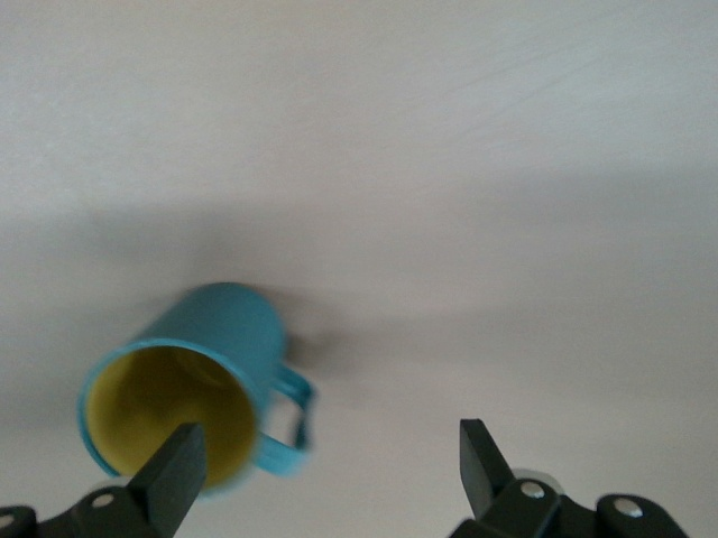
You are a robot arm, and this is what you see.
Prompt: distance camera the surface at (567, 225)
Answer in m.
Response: 0.279

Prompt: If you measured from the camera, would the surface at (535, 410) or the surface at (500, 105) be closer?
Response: surface at (500, 105)

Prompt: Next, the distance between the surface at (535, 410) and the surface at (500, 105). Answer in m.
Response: 0.211

